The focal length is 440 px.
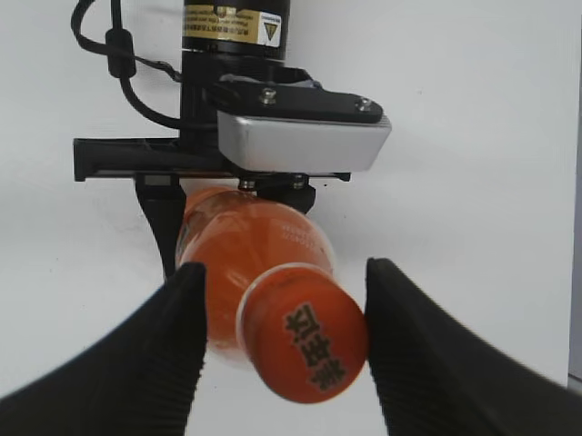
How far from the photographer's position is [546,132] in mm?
412

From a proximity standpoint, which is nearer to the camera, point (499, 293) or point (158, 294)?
point (158, 294)

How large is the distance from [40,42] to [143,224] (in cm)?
13.8

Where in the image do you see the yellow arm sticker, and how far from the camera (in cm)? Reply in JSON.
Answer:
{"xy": [234, 20], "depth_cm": 21.1}

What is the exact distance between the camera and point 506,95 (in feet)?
1.311

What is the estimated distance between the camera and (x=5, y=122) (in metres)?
0.295

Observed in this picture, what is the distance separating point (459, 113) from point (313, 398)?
0.337 metres

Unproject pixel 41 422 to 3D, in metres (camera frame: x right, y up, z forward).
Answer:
(-0.032, -0.028, 0.057)

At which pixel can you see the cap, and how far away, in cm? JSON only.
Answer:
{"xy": [311, 343], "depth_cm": 10.5}

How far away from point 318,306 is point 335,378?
0.68 inches

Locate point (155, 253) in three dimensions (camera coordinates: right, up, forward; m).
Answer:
(-0.099, -0.036, 0.322)

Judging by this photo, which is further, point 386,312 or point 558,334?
point 558,334

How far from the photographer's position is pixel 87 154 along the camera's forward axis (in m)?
0.214

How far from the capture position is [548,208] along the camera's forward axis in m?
0.415

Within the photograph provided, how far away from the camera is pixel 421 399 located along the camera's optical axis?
81 millimetres

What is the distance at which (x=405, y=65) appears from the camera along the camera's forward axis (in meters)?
0.373

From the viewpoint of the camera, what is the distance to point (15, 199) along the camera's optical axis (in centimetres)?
29.8

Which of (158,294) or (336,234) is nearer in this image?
(158,294)

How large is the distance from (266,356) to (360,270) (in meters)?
0.269
